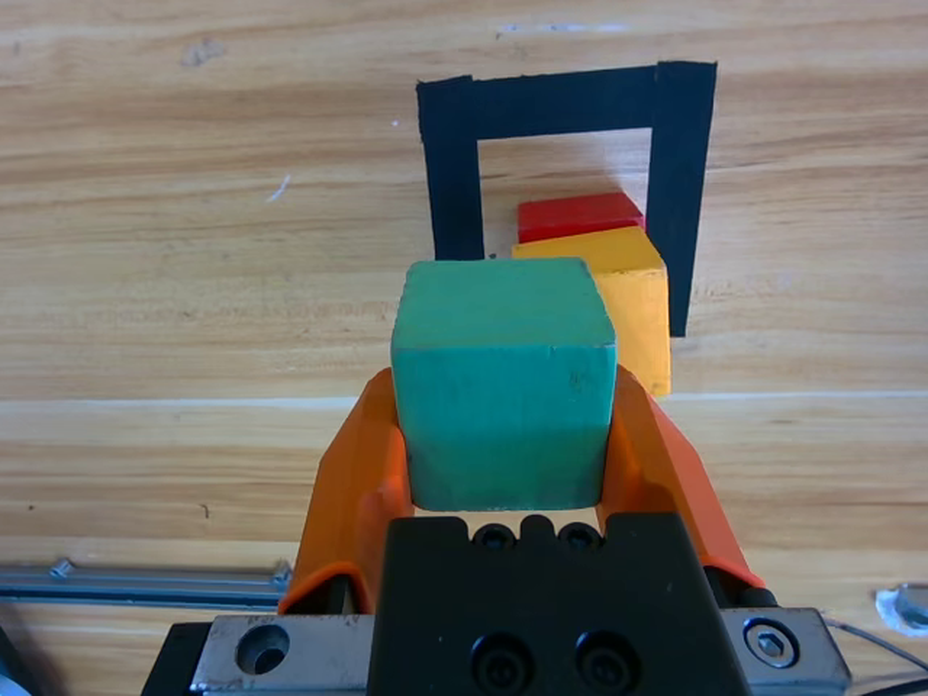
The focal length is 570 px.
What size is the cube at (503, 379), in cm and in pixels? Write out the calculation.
Actual span ≈ 5.5 cm
Edges: (503, 258), (503, 509)
Apparent span = 509 - 258 = 251 px
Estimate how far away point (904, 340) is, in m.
0.228
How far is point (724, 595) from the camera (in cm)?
8.1
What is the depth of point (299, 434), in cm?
27.7
